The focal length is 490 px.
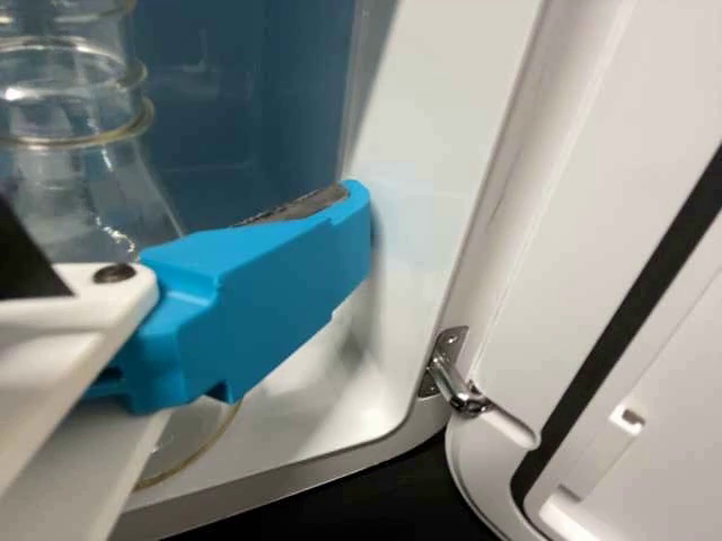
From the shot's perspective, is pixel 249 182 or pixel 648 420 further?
pixel 249 182

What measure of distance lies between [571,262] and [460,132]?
1.65 inches

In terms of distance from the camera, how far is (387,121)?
15.4 centimetres

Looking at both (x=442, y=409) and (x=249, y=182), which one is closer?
(x=442, y=409)

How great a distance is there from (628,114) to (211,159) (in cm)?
23.1

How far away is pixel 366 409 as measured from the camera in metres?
0.182

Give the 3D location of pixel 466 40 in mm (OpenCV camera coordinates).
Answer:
(26, -55, 117)

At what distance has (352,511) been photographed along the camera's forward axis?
184 millimetres

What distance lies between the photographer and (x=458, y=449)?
17.1 cm

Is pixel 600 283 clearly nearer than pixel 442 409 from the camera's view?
Yes

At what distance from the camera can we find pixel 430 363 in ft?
0.531

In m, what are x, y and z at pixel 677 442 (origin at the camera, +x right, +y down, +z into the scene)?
(0.080, 0.043, 0.123)

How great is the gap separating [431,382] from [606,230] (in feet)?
0.262

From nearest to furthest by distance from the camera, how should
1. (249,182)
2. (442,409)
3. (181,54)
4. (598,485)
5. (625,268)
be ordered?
(625,268)
(598,485)
(442,409)
(181,54)
(249,182)

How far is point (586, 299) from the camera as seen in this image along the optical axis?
0.121m

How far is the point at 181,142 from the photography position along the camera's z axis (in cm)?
27.3

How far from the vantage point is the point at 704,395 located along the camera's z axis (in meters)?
0.115

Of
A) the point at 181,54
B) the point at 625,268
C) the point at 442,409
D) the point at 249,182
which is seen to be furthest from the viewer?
the point at 249,182

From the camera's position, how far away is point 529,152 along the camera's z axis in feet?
0.387

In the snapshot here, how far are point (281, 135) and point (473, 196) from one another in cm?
14.3

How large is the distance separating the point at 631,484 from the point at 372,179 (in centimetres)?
11.8

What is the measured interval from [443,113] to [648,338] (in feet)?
0.242

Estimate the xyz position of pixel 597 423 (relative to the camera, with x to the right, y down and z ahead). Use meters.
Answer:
(0.064, 0.040, 0.131)
